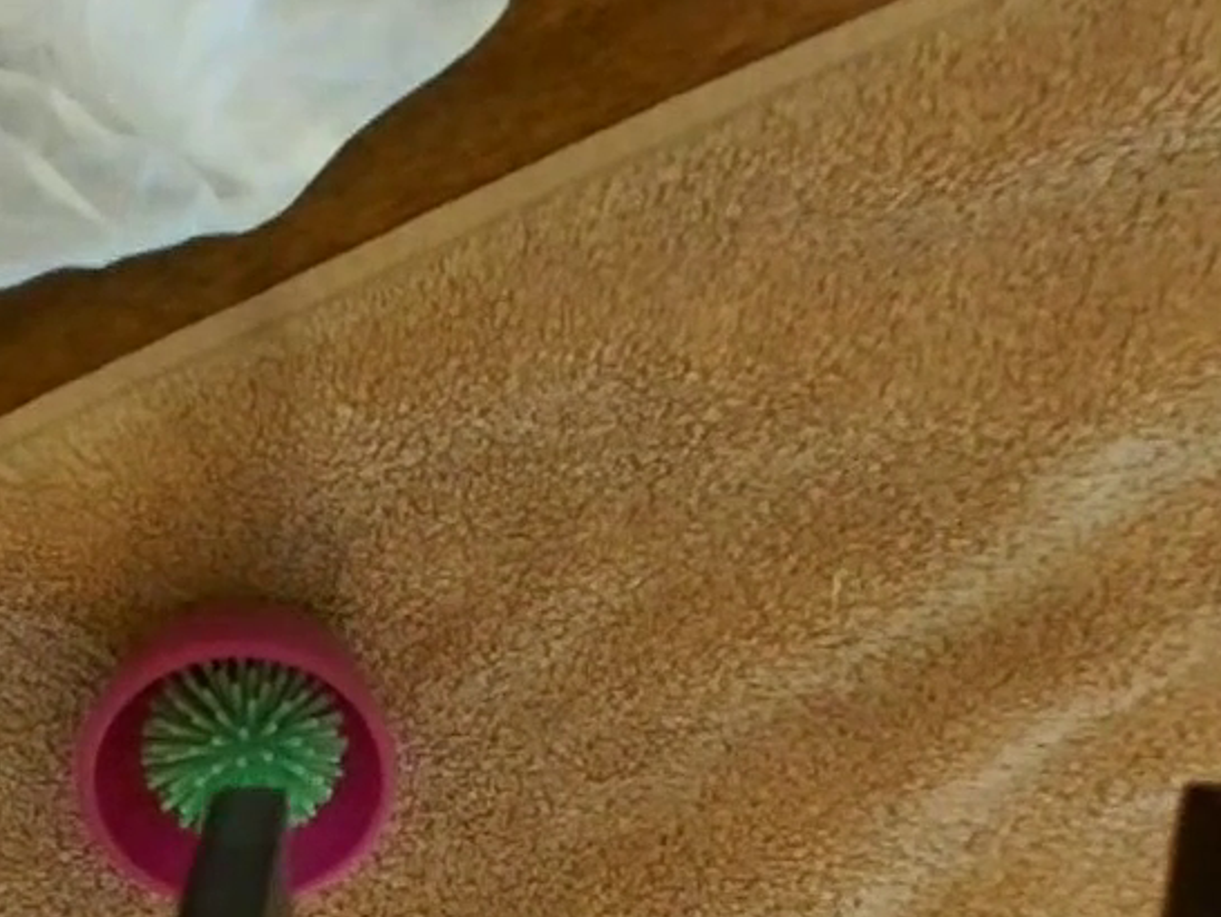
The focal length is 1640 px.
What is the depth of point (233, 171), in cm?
25.5
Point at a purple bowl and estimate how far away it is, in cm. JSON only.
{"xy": [110, 795], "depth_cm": 30.4}
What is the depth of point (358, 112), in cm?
25.2
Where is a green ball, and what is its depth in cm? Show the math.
Position in the image: (244, 725)
Opposite edges: (142, 751), (345, 741)
Size in the image = sqrt((345 - 142)^2 + (751 - 741)^2) = 203 px
Physical size ≈ 3.8 cm
Distance from the camera = focal length * physical size / size in the image = 1640 * 3.8 / 203 = 30.7 cm
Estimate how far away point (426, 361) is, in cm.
30.1
